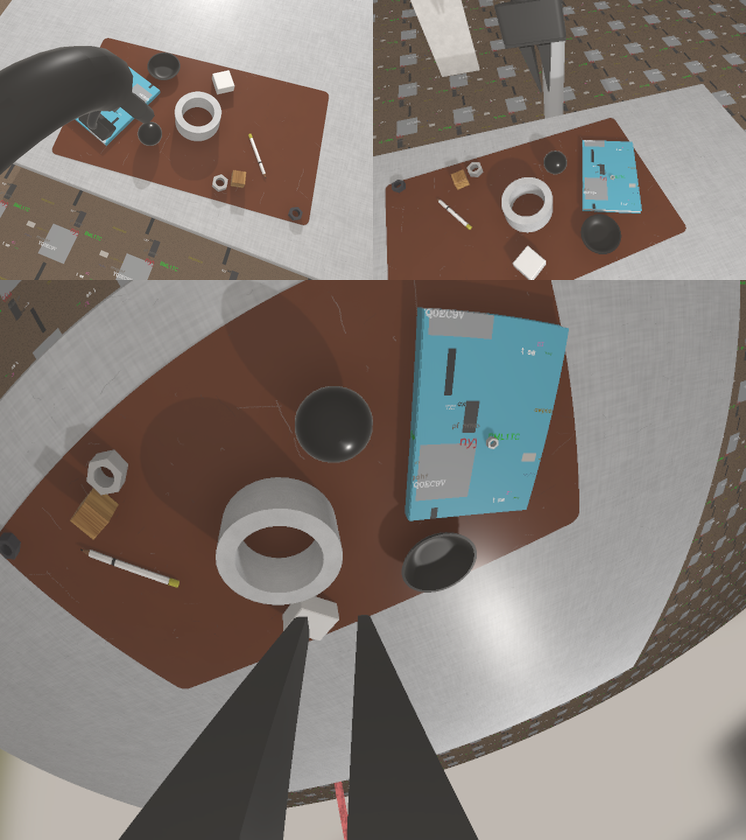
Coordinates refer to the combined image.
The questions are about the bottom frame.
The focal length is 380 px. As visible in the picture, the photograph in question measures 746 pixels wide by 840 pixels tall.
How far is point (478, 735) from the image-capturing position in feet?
3.004

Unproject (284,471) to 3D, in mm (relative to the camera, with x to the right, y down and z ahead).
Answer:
(-76, -75, 307)

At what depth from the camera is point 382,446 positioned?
1.018ft

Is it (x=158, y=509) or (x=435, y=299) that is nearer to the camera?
(x=435, y=299)

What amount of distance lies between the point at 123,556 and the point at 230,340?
0.239 metres

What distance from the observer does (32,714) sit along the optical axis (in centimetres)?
50.5

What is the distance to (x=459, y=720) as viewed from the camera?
31.16 inches

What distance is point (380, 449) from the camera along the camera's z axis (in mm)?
311

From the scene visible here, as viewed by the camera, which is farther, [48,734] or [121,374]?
[48,734]

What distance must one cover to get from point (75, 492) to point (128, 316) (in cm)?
16.7

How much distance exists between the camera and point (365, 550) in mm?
386

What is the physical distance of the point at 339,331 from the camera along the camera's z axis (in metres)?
0.237

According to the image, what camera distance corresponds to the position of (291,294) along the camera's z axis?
21.1cm

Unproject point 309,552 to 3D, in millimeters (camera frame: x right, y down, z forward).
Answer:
(-62, -7, 362)

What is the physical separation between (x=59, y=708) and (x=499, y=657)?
83.3 centimetres

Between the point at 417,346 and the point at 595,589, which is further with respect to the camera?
the point at 595,589

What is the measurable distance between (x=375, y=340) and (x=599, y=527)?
1.234 feet
